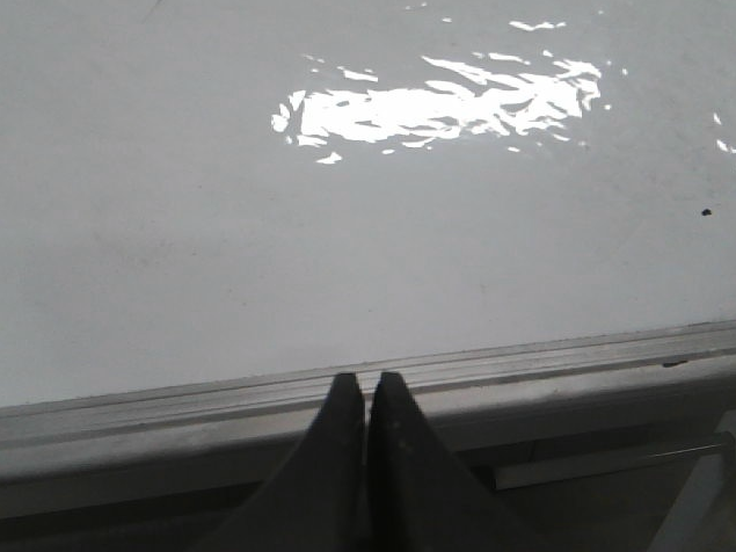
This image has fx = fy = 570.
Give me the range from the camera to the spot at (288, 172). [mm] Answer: 198 mm.
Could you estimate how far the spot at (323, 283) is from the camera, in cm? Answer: 19.4 cm.
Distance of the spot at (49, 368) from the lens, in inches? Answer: 6.8 in.
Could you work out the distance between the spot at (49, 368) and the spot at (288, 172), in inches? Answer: 3.8 in.
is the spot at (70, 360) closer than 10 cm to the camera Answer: No.
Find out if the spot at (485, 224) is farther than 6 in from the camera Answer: Yes.
